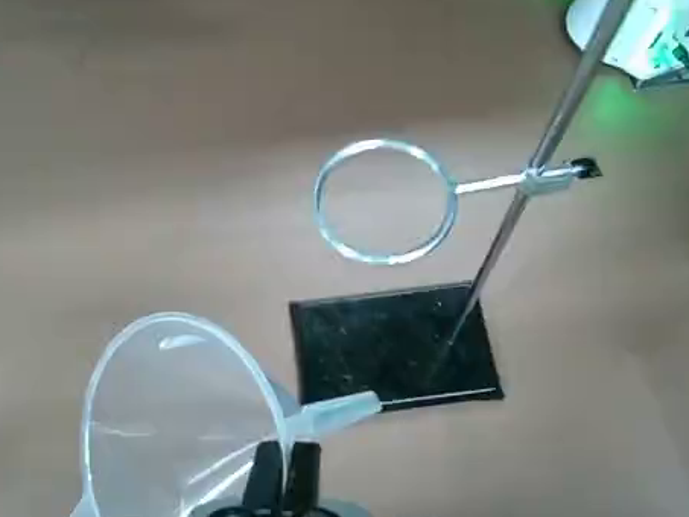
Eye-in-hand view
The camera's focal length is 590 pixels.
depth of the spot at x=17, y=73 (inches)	31
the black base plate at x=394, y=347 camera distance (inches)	24
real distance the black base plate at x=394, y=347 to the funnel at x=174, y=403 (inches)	17
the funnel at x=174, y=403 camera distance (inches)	9
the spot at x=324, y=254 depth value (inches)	27
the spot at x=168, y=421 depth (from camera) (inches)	9
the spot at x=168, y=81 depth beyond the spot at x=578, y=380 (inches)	7
